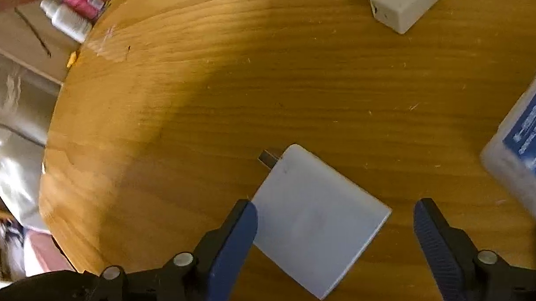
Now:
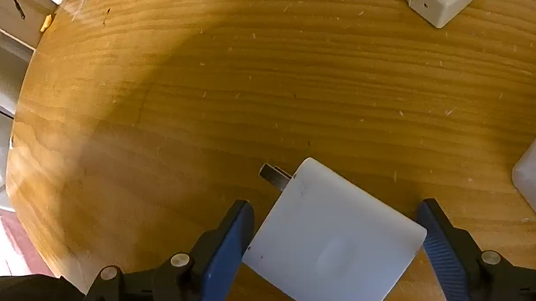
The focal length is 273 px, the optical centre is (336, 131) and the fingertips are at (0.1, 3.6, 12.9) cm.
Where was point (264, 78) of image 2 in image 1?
[258, 94]
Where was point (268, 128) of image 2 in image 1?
[263, 134]
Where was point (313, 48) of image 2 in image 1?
[295, 66]
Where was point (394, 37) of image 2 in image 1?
[363, 48]
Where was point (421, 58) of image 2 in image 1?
[387, 62]
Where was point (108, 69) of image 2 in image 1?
[132, 97]
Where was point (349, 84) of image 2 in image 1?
[325, 92]
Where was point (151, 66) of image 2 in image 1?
[168, 92]
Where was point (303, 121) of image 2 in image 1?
[289, 126]
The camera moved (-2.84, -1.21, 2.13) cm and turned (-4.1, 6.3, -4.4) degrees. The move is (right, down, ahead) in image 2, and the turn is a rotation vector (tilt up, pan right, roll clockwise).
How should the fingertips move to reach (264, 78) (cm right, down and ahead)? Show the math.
Match in image 1: (258, 94)
Lens distortion: small
Corrected for the turn = (258, 94) rotated by (4.1, -6.3, 4.4) degrees = (227, 65)
Parallax in x = 227 - 264 = -37 px
Pixels from centre = 227 - 336 = -109 px
Depth = (focal length * move right - pixels from centre * move ahead) / parallax = (273 * (-2.84) - (-109) * 2.13) / (-37) = (-775.32 - (-232.17)) / (-37) = -543.15 / (-37) = 14.7 cm
Right of the camera: about -4.0 cm
Down from the camera: about -3.0 cm
Offset = (right, down, depth) - fingertips = (-4.0, -3.0, 14.7) - (0.1, 3.6, 12.9) = (-4.1, -6.6, 1.8) cm
Between the fingers? no
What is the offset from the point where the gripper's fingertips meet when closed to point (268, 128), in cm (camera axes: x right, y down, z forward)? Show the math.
Match in image 1: (263, 134)
Lens distortion: small
Corrected for the turn = (263, 134) rotated by (4.1, -6.3, 4.4) degrees = (230, 107)
Parallax in x = 230 - 268 = -38 px
Pixels from centre = 230 - 336 = -106 px
Depth = (focal length * move right - pixels from centre * move ahead) / parallax = (273 * (-2.84) - (-106) * 2.13) / (-38) = (-775.32 - (-225.78)) / (-38) = -549.54 / (-38) = 14.5 cm
Right of the camera = (x - centre x) * depth / focal length = (268 - 336) * 14.5 / 273 = -3.6 cm
Down from the camera = (y - centre y) * depth / focal length = (128 - 131) * 14.5 / 273 = -0.2 cm
Offset = (right, down, depth) - fingertips = (-3.6, -0.2, 14.5) - (0.1, 3.6, 12.9) = (-3.7, -3.8, 1.6) cm
Between the fingers? no
